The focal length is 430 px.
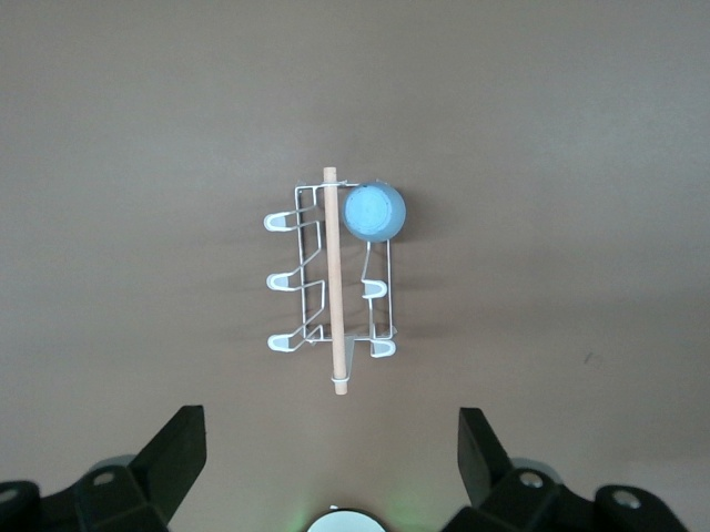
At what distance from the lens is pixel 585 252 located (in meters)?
0.626

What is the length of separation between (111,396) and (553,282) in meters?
0.717

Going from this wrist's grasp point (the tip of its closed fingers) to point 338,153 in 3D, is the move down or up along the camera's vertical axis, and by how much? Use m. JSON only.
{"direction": "up", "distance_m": 0.231}

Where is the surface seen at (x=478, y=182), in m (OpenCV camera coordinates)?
(0.172, -0.127, 0.616)

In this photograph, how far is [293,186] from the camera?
62.7cm

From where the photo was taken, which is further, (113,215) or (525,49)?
(113,215)

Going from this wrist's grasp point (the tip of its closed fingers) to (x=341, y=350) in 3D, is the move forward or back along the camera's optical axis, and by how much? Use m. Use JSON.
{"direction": "forward", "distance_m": 0.318}

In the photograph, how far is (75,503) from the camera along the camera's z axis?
0.098m

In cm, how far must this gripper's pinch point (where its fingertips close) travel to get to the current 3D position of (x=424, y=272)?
49.2

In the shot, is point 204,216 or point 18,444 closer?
point 204,216

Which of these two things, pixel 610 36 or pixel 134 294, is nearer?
pixel 610 36

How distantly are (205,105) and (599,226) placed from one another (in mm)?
594

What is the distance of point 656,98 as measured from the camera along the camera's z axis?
1.930 ft

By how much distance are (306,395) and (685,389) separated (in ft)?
1.920

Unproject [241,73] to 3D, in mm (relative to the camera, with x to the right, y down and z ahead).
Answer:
(-166, -279, 604)

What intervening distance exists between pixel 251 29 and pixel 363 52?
6.28 inches

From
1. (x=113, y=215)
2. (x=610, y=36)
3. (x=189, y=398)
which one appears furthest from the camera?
(x=189, y=398)

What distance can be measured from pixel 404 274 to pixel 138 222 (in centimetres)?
40.8

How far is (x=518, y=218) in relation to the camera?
2.041 ft

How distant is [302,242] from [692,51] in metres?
0.594

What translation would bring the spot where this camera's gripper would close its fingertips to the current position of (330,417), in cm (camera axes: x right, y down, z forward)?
(-3.5, 17.2, 52.1)

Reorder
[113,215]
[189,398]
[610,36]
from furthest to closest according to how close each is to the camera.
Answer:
[189,398]
[113,215]
[610,36]

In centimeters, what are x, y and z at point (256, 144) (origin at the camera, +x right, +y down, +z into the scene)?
(-14.7, -18.2, 61.9)

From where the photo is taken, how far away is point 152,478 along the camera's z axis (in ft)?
0.376

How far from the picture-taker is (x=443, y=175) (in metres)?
0.616

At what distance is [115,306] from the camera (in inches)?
26.28

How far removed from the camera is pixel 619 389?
0.660m
